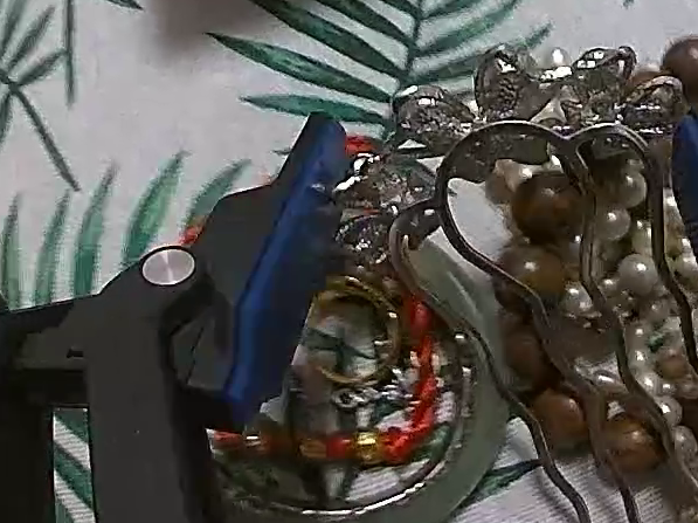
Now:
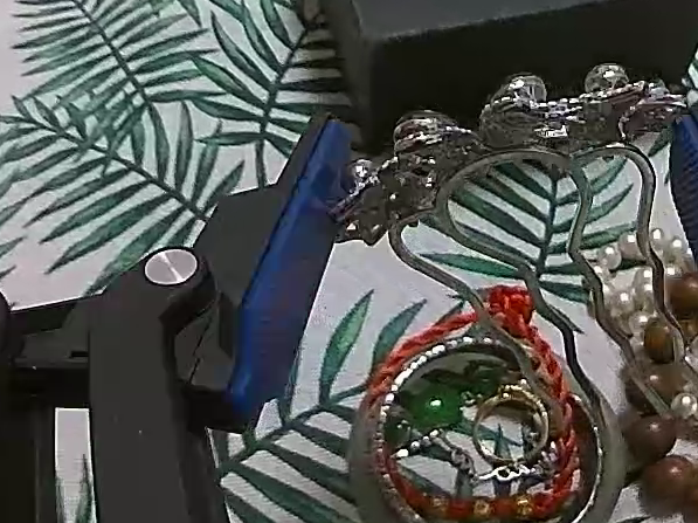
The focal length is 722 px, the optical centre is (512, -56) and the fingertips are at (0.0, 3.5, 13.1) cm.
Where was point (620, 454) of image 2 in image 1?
[498, 376]
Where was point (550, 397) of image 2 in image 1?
[400, 288]
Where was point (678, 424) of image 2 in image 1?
[570, 326]
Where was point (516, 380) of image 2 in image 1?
[356, 267]
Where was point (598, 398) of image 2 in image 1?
[465, 289]
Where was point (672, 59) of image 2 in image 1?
out of view
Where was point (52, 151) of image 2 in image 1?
out of view
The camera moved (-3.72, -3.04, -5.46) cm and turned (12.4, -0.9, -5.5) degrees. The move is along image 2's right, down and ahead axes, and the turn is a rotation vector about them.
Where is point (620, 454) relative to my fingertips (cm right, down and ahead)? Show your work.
Same point in image 1: (498, 376)
Lens distortion: too large to triangulate
Depth by eye ≈ 15.3 cm
Right of the camera ≈ 2.8 cm
Down from the camera ≈ 13.3 cm
Offset = (right, down, depth) − fingertips = (2.8, 13.3, 15.3) − (0.0, 3.5, 13.1) = (2.8, 9.8, 2.2) cm
If I closed now, would that point be between the fingertips? no
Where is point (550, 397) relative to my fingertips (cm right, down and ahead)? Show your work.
Same point in image 1: (400, 288)
Lens distortion: too large to triangulate
Depth by eye ≈ 16.2 cm
Right of the camera ≈ 1.0 cm
Down from the camera ≈ 11.8 cm
Offset = (right, down, depth) − fingertips = (1.0, 11.8, 16.2) − (0.0, 3.5, 13.1) = (1.0, 8.3, 3.1) cm
If I closed now, would that point be between the fingertips? no
